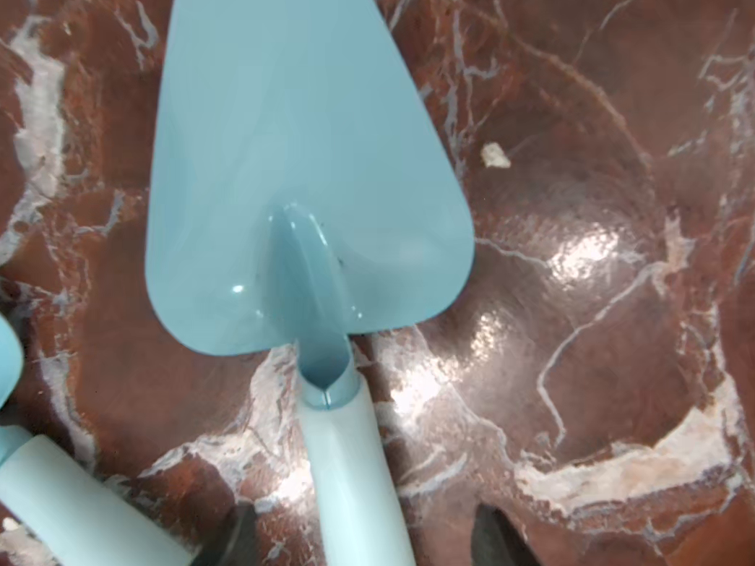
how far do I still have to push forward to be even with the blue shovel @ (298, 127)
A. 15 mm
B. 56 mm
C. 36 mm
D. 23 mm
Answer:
B
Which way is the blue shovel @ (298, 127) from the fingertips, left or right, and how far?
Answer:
Left: 17 mm.
